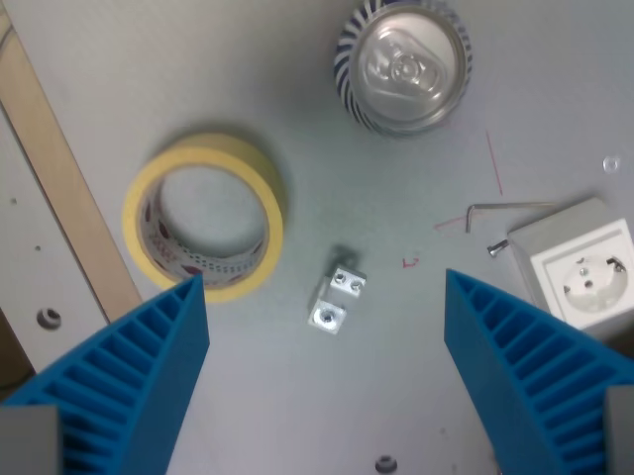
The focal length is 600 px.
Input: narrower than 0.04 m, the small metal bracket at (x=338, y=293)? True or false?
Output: True.
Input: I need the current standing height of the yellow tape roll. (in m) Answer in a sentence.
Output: It stands 0.052 m high.
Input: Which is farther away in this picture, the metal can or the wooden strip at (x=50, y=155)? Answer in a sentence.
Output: The wooden strip is the more distant one.
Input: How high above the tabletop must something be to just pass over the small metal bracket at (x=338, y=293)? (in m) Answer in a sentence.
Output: It reaches 0.031 m.
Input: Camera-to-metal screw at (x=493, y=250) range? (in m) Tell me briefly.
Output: Approximately 0.420 m.
